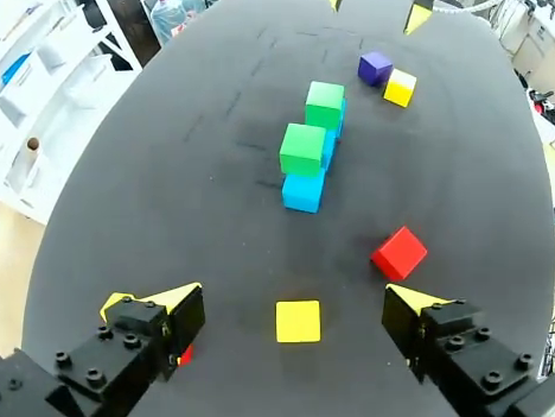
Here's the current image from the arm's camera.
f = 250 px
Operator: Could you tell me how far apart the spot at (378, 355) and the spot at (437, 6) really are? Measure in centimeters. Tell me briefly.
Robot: About 74.1 cm, straight-line.
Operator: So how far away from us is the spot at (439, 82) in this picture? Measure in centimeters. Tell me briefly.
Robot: Estimated at 27.0 cm.
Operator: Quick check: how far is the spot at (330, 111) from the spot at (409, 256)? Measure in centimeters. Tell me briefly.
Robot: Estimated: 13.3 cm.
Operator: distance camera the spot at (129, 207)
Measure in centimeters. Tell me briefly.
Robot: That's 24.5 cm.
